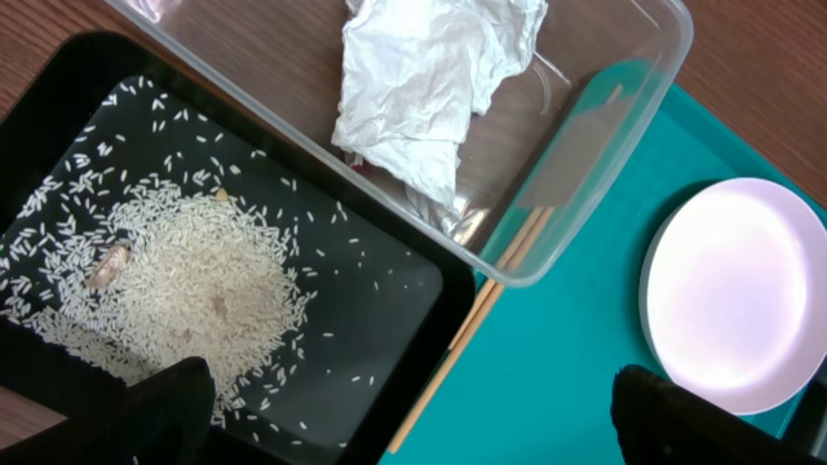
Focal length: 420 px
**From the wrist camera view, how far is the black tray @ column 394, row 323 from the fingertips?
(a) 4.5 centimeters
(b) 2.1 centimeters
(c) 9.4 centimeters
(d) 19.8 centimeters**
d

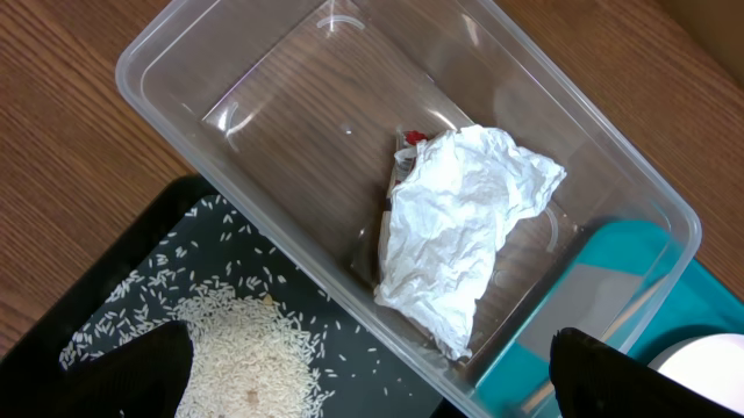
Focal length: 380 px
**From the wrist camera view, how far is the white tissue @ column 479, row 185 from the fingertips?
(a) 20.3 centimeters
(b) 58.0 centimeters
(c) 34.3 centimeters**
a

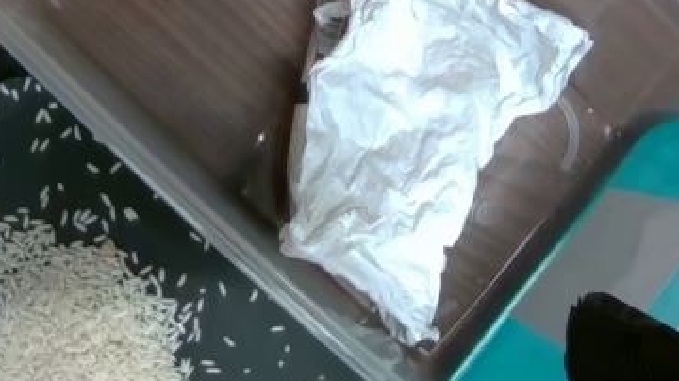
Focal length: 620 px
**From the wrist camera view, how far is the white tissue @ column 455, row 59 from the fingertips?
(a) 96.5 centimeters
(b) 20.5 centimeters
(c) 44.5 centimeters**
b

